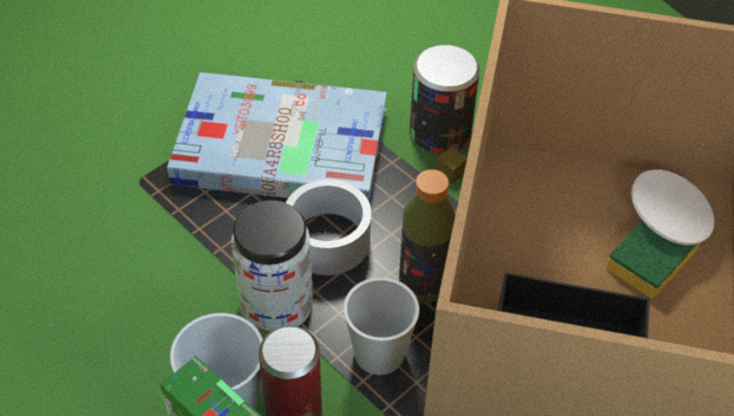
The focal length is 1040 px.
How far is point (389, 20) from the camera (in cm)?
137.7
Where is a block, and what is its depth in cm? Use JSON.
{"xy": [452, 165], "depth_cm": 118.2}
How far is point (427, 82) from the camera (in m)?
1.147
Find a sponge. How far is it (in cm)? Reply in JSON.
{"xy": [648, 259], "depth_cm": 109.5}
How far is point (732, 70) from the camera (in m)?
1.075
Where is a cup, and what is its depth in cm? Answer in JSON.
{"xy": [222, 351], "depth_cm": 100.3}
